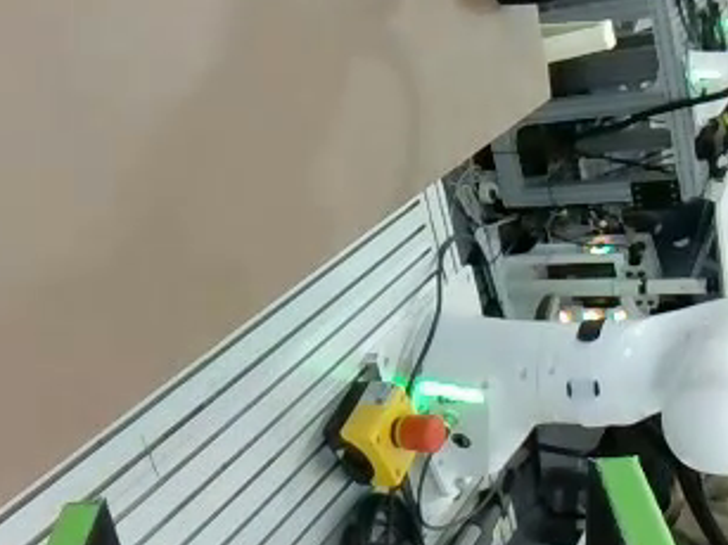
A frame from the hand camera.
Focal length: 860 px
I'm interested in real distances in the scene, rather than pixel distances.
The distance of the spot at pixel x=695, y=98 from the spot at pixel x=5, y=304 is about 2.275 metres.
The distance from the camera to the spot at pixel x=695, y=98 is 2.303 metres.
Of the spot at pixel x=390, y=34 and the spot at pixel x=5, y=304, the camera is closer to the spot at pixel x=5, y=304.
